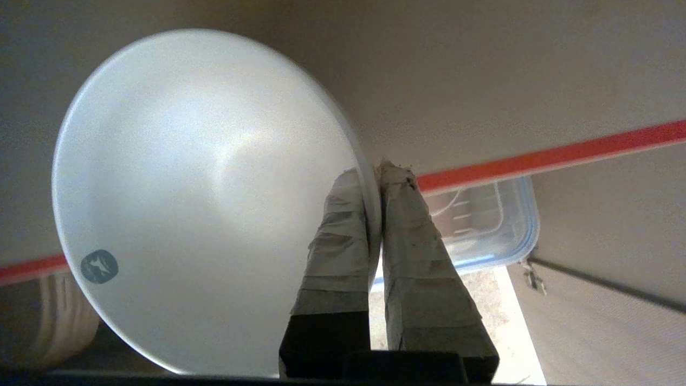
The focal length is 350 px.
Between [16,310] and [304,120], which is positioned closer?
[304,120]

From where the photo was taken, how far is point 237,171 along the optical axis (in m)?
0.17

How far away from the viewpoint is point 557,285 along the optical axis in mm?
402

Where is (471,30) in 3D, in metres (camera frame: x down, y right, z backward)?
(-0.091, 0.071, -0.194)

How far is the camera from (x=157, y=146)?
0.483 ft

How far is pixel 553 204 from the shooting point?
36.5 cm

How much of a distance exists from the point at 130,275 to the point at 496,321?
647mm

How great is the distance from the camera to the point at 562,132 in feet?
0.60

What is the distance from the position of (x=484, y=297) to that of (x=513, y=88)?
545 mm

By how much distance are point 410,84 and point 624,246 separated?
0.22m

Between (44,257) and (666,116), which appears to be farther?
(44,257)

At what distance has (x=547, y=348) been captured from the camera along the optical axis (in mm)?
510

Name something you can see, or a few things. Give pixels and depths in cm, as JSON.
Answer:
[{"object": "dish", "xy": [200, 199], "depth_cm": 16.4}]

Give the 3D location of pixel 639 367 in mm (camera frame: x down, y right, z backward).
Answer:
(146, 248, -289)

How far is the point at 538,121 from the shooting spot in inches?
7.25

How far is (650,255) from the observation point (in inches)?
9.48

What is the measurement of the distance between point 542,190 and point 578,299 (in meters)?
0.12

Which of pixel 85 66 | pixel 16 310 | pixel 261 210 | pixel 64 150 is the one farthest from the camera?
pixel 16 310
